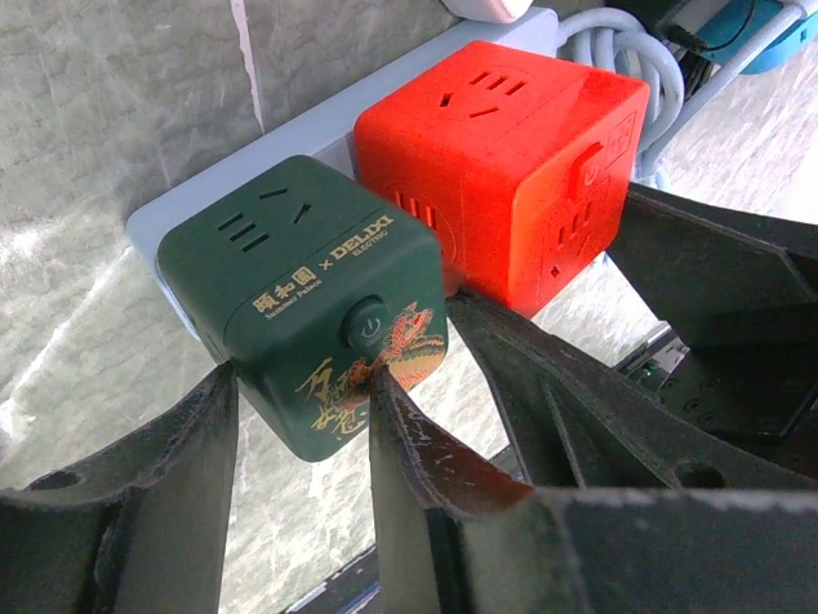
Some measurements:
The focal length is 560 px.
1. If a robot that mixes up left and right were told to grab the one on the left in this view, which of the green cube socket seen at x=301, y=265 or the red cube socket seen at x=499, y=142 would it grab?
The red cube socket.
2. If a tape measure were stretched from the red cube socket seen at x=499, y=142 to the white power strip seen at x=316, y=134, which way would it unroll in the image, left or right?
Left.
